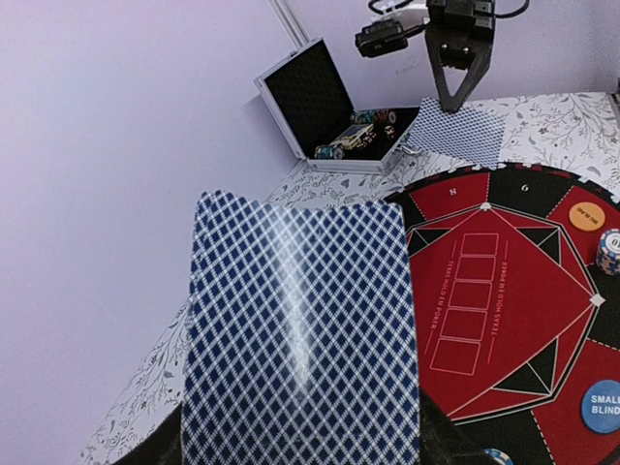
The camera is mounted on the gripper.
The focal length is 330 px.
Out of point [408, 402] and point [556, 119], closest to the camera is point [408, 402].
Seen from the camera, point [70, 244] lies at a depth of 441 millimetres.
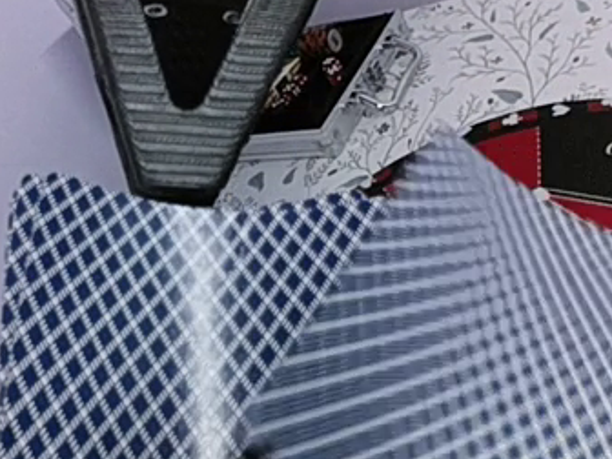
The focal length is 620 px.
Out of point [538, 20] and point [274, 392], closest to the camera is point [274, 392].
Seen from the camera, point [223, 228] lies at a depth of 101 millimetres.
